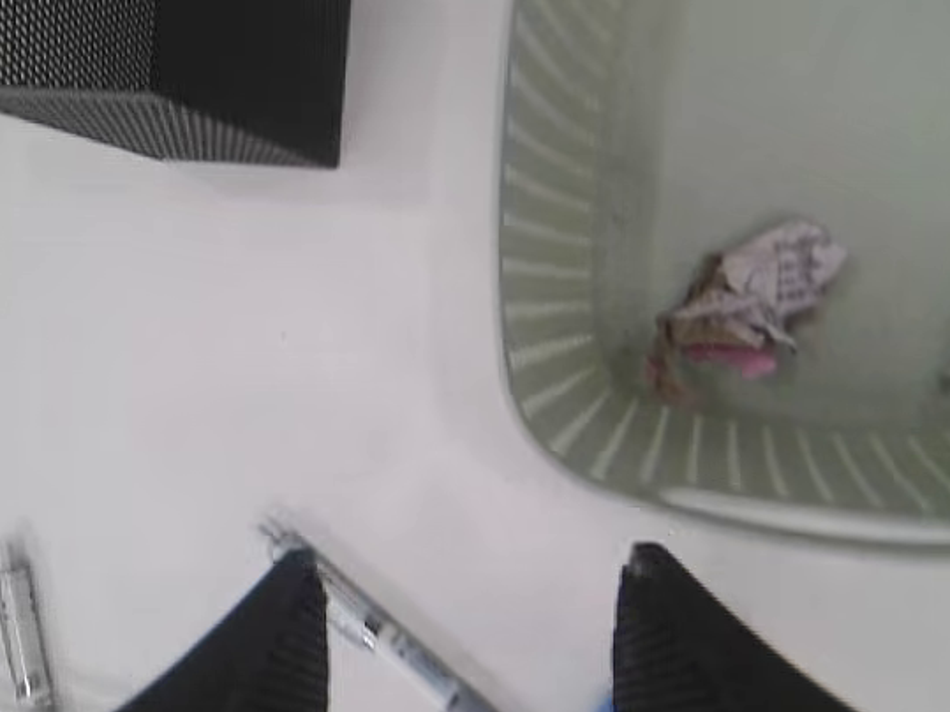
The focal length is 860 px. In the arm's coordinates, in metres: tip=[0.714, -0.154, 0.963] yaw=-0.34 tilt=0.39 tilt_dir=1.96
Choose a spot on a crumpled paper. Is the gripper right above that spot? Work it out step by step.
Crumpled paper: pixel (751, 300)
Going straight down, the gripper lands at: (551, 455)
Gap right in the image: about 0.047 m
Gap up in the image: about 0.033 m
Image right, in the arm's axes = (cos(yaw), sin(yaw)) = (cos(-0.34), sin(-0.34)) = (0.943, -0.333)
Image up, in the arm's axes = (-sin(yaw), cos(yaw)) = (0.333, 0.943)
Move = gap right * image right + gap up * image up = 0.047 * (0.943, -0.333) + 0.033 * (0.333, 0.943) = (0.055, 0.015) m
Goal = tip + move = (0.714, -0.154) + (0.055, 0.015) = (0.769, -0.139) m
Distance to move = sqrt(0.055^2 + 0.015^2) = 0.057 m
Lined up (within 0.02 m)? 0.057 >= 0.02, so no
